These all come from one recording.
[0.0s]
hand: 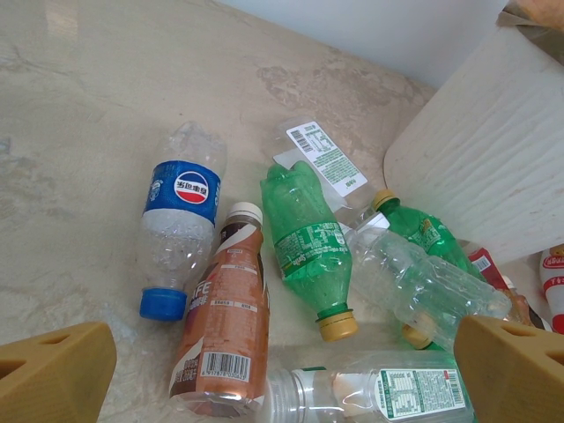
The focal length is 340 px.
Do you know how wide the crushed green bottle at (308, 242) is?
~6.3 cm
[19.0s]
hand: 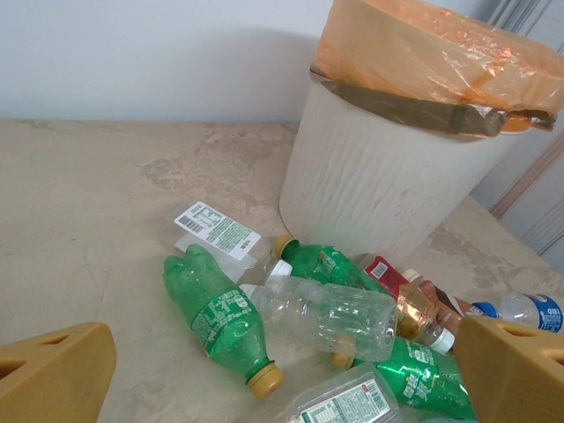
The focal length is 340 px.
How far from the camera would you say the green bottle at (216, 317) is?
~30.5 cm
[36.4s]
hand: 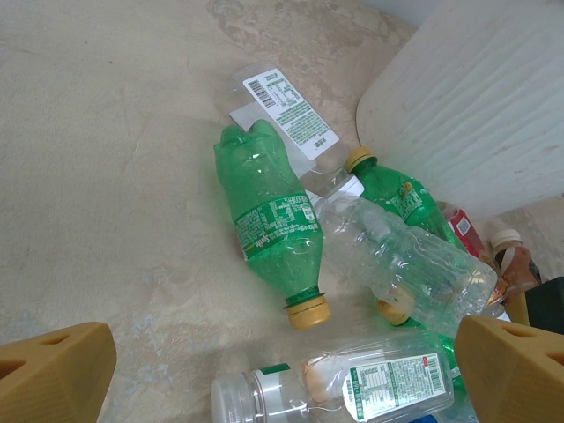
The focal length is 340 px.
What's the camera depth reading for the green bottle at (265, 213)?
~23.9 cm
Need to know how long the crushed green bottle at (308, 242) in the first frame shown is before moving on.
~15.4 cm
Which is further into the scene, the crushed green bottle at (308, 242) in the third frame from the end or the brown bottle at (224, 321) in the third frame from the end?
the crushed green bottle
